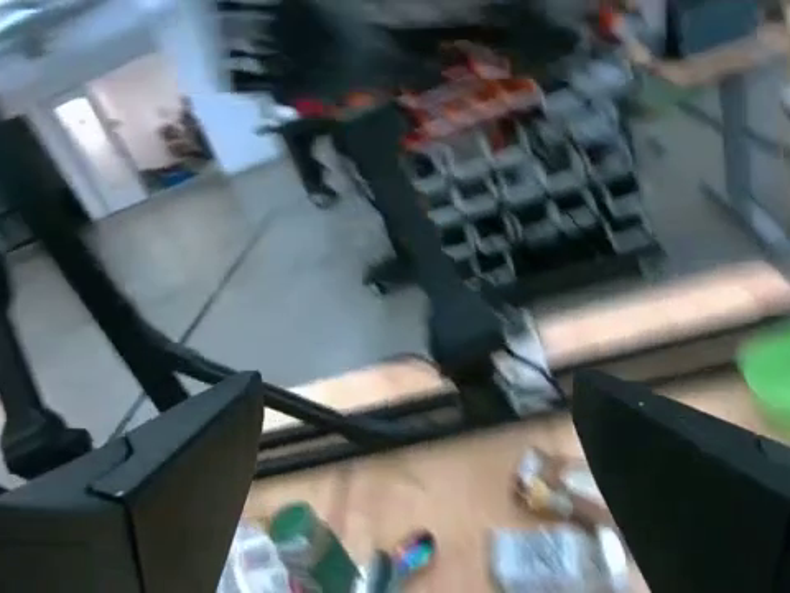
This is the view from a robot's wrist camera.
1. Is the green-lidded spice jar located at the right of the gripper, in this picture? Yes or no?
No.
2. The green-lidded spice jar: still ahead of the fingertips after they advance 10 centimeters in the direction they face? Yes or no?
Yes.
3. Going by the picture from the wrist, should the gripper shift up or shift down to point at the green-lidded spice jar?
Down.
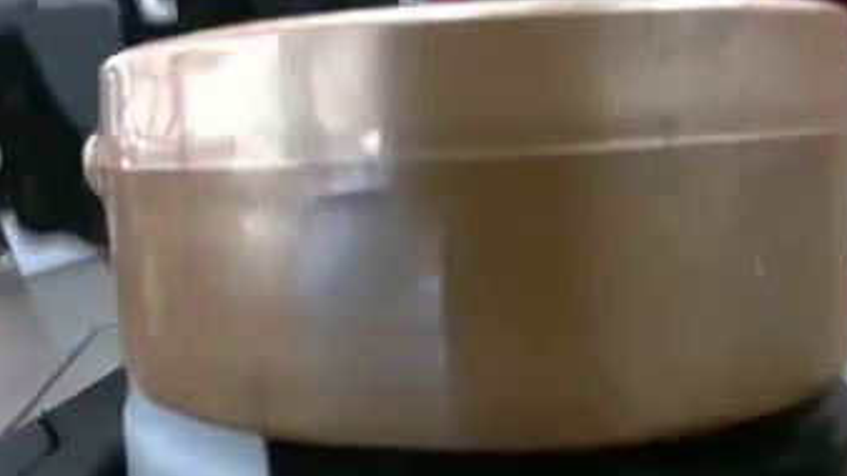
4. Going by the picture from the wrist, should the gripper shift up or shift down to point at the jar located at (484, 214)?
Up.
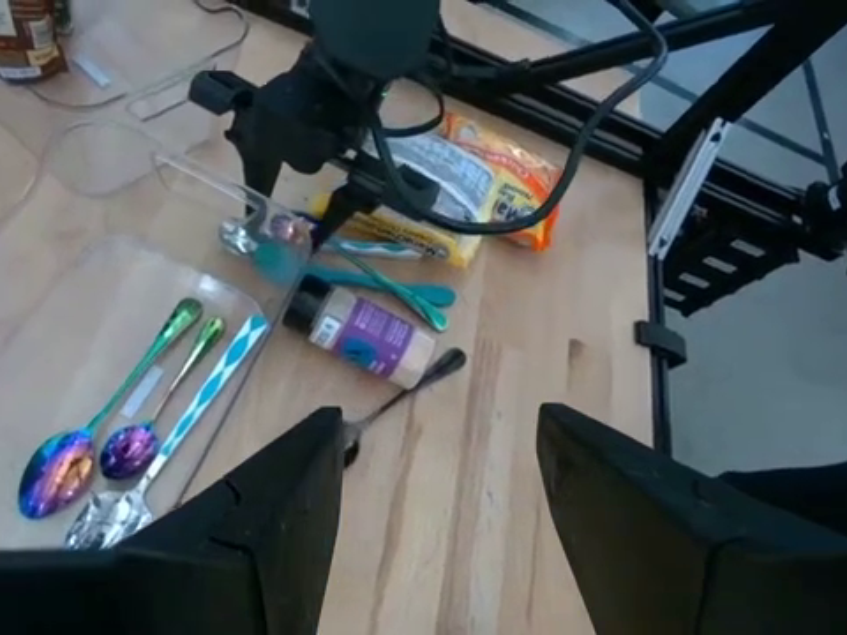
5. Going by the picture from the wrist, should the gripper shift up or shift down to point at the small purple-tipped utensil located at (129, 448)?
Down.
